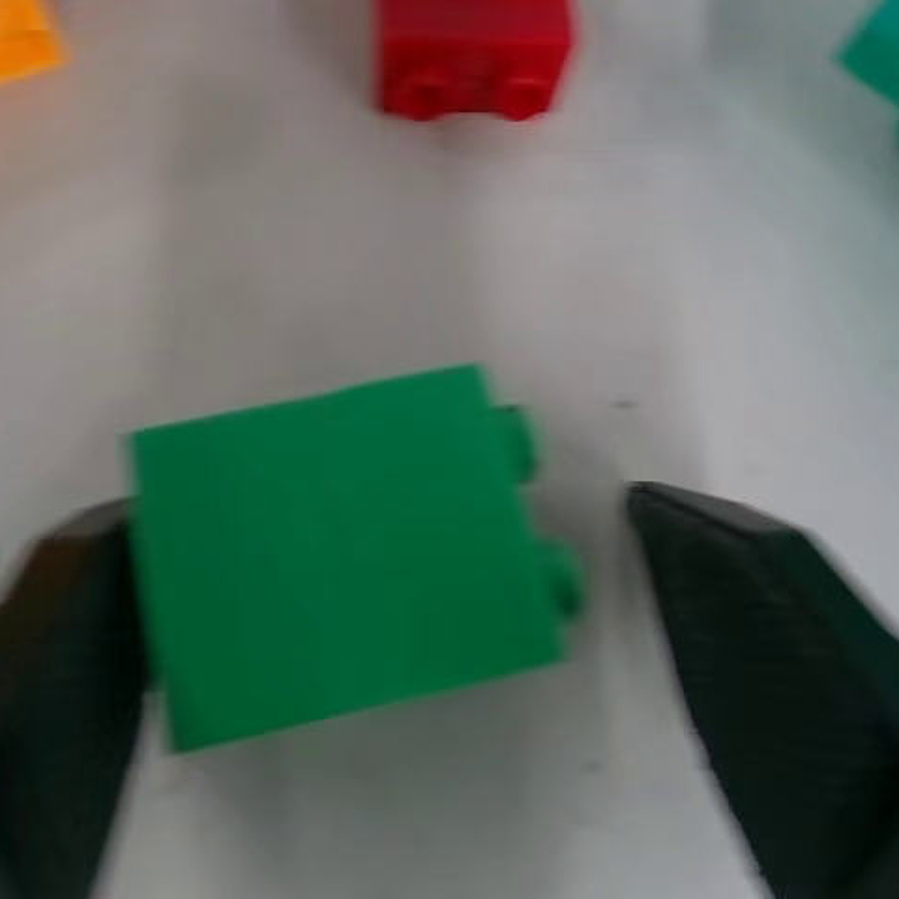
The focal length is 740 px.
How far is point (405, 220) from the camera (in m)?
0.12
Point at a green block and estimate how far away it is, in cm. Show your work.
Pixel: (349, 547)
Edge pixels: (139, 595), (528, 515)
Size in the image = sqrt((528 - 139)^2 + (595 - 515)^2) = 397 px
True size: about 4.4 cm
Depth = focal length * true size / size in the image = 740 * 4.4 / 397 = 8.2 cm
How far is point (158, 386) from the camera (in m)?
0.11
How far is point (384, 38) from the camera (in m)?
0.11
